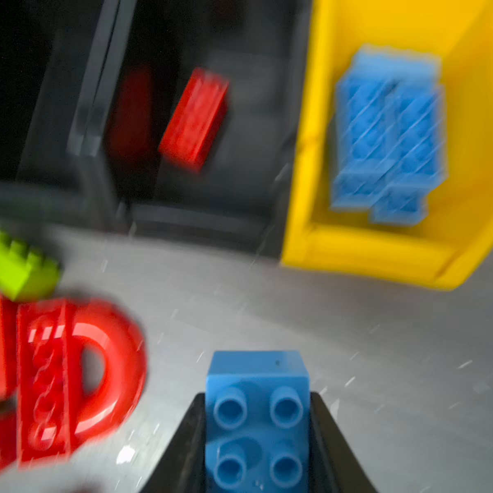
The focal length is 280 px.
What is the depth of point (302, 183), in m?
0.152
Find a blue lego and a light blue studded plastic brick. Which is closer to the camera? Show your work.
Blue lego: pixel (257, 403), depth ≈ 8.0 cm
Light blue studded plastic brick: pixel (399, 208), depth ≈ 20.0 cm
Comparison: 8.0 < 20.0
Closer to the camera: blue lego
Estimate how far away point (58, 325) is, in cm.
19.8
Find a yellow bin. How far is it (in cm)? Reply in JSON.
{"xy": [432, 254], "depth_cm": 17.6}
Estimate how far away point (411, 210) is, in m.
0.201
